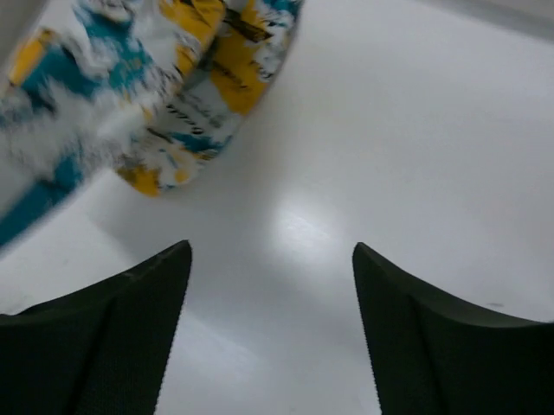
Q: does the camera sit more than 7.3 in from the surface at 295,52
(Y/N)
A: Y
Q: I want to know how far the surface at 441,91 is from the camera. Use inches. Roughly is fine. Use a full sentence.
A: The surface at 441,91 is at a depth of 16 in.
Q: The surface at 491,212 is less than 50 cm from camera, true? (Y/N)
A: Y
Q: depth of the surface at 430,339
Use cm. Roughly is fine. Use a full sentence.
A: Relative to the camera, the surface at 430,339 sits at a depth of 7 cm.
